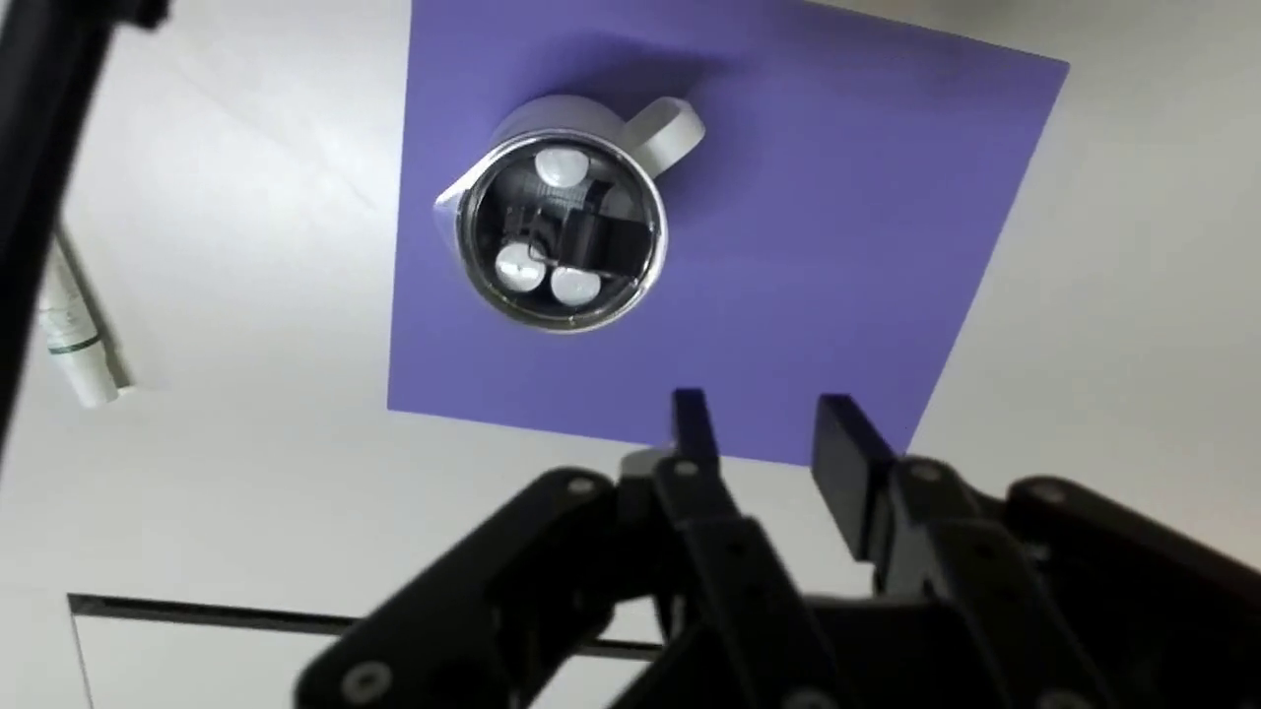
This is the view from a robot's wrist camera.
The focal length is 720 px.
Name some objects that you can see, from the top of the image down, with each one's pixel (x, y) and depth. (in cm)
white mug: [568, 142], 27.7 cm
white marker: [558, 167], 28.4 cm
purple paper sheet: [837, 220], 39.6 cm
white marker: [516, 269], 30.5 cm
white marker: [571, 287], 30.6 cm
white marker: [74, 342], 38.3 cm

